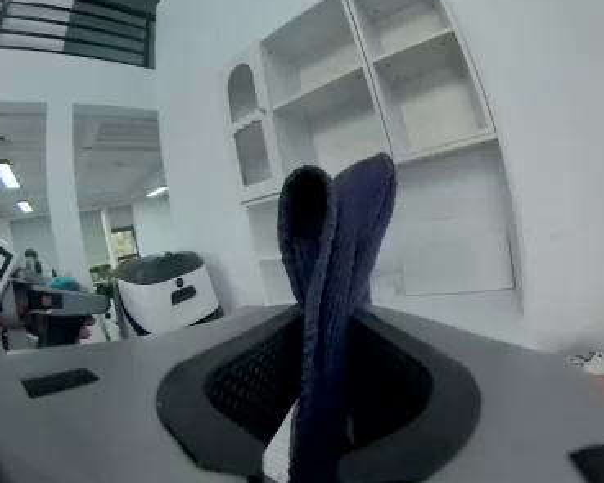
Give me the range from the camera to the spot at pixel (516, 284). In inches, please. No need to be exact.
about 26 inches

In three-dimensional space, how far apart are the spot at pixel (508, 95) and the spot at pixel (203, 130), in inches? No need to be exact.
about 66 inches

What's the distance to the spot at pixel (203, 130) from the camera position, in inches? No need to be exact.
about 60 inches

Can you tell how far the spot at pixel (370, 85) is from the camera, in inches? No need to be exact.
about 24 inches

How far from the camera would you say the spot at pixel (277, 40) is, in inches? No need to be exact.
about 31 inches

Pick the farther one: the spot at pixel (508, 95) or the spot at pixel (408, 167).
the spot at pixel (408, 167)

how far away is the spot at pixel (277, 40) from the spot at pixel (102, 123)
In inches, please. No need to be exact.
about 86 inches

Find the distance between the spot at pixel (102, 123) and the camera. In inches, please. No need to be exact.
about 75 inches

